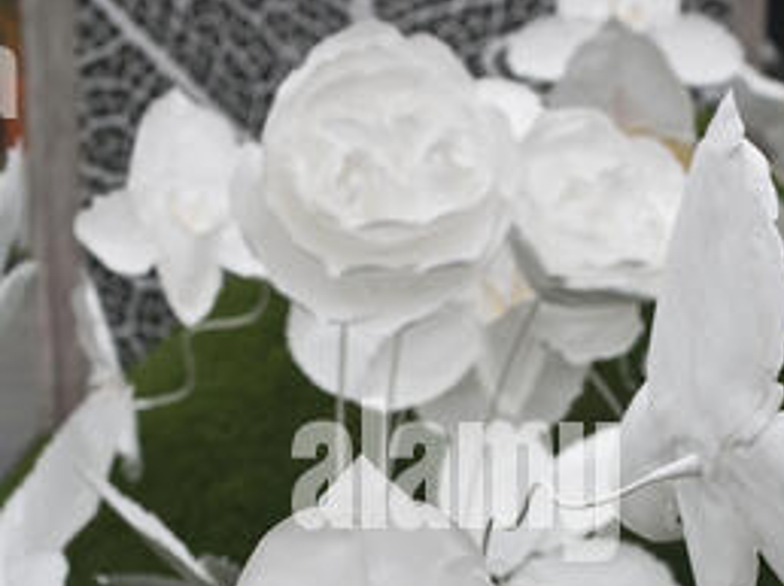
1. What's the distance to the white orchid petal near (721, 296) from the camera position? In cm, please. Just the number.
312.7
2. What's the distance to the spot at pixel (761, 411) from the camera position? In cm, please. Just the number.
317.9
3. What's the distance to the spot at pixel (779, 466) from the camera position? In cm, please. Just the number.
313.6
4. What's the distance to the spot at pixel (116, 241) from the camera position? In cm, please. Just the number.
535.4
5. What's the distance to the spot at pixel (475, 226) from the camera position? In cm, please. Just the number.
414.5
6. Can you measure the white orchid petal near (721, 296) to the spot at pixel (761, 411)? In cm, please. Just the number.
15.2
